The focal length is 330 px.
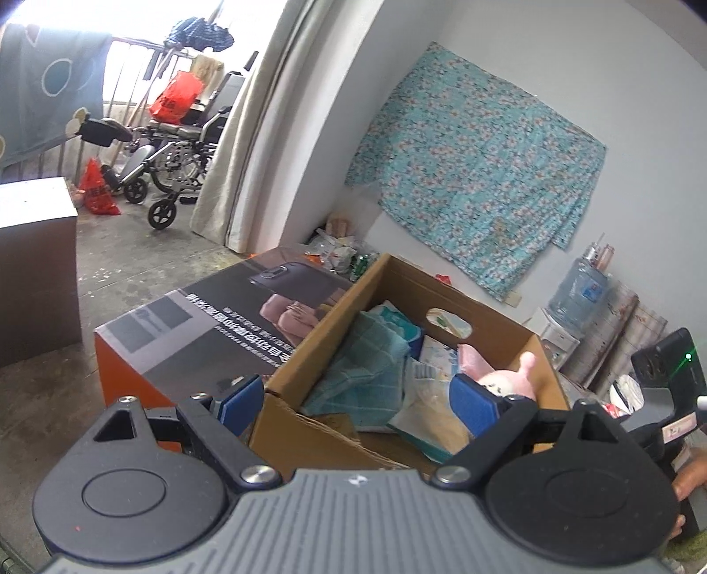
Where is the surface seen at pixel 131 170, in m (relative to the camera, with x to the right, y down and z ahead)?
(-1.084, -0.622, 1.223)

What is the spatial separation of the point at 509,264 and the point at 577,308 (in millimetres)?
509

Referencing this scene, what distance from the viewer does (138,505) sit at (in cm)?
4.2

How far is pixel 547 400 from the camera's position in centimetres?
36.6

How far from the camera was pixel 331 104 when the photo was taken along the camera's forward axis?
53.02 inches

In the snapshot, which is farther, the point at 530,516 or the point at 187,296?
the point at 187,296

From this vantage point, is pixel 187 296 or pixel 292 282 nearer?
pixel 187 296

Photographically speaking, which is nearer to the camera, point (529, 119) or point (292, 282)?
point (292, 282)

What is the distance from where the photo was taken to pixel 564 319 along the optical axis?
5.439 feet

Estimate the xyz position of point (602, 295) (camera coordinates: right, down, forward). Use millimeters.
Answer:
(1432, -29, 1546)

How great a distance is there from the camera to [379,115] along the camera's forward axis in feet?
6.049

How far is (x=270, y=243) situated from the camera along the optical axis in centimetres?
167.4

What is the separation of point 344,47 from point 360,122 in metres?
0.534

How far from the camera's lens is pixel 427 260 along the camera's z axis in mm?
2058

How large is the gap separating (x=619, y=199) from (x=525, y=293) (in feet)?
2.980

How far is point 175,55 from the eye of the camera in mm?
1633

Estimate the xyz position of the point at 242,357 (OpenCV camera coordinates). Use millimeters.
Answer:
(-162, 81, 444)

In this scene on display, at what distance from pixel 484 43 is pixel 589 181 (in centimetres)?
109.2

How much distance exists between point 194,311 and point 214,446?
1.518 ft

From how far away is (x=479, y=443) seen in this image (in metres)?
0.071

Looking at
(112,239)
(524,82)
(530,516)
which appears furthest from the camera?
(524,82)

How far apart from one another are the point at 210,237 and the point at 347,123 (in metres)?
0.972

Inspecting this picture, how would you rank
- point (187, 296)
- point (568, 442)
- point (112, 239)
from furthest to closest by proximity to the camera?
1. point (112, 239)
2. point (187, 296)
3. point (568, 442)
